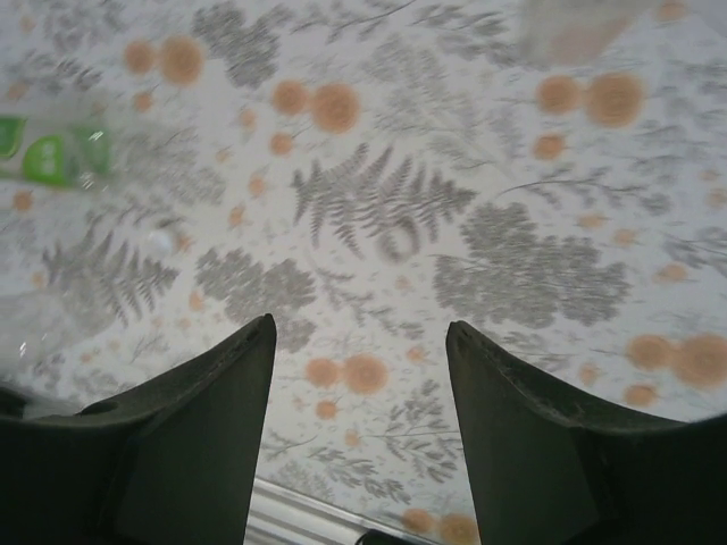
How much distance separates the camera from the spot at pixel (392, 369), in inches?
16.2 in
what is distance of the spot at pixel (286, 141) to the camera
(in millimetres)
388 mm
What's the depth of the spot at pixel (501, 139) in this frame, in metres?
0.354 m
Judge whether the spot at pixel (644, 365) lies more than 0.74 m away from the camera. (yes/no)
No
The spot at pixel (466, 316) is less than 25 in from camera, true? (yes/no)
Yes
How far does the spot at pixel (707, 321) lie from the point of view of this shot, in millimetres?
352 mm
